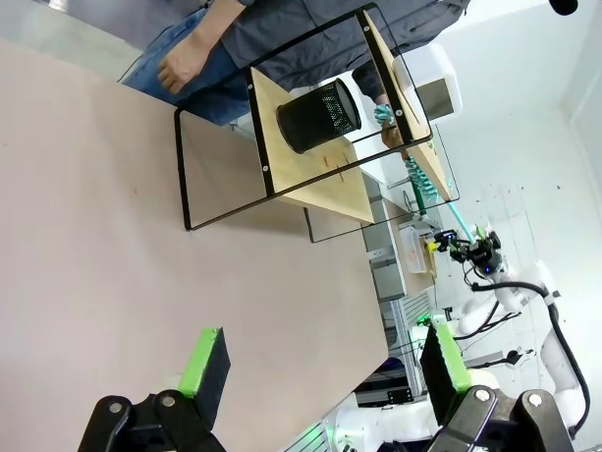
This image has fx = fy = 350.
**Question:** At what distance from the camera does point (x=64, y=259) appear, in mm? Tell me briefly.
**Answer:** From where the picture was taken, point (x=64, y=259) is about 338 millimetres away.

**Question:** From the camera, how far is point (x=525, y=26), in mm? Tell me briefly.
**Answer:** The range from the camera to point (x=525, y=26) is 2298 millimetres.

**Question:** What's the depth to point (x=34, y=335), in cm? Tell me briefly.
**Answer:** Point (x=34, y=335) is at a depth of 27.7 centimetres.

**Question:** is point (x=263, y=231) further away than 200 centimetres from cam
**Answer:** No.

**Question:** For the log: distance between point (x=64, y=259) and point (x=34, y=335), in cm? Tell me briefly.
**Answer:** Point (x=34, y=335) lies at a distance from point (x=64, y=259) of about 9.5 centimetres.

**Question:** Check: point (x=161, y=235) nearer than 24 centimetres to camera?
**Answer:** No.

